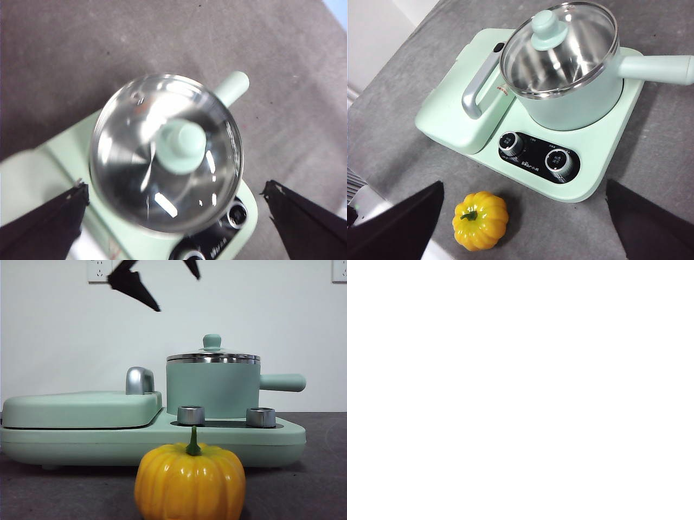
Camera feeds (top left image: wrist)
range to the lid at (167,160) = 21.8 cm
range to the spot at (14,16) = 36.6 cm
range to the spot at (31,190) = 24.0 cm
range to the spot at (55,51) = 37.5 cm
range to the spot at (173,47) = 45.3 cm
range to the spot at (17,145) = 32.4 cm
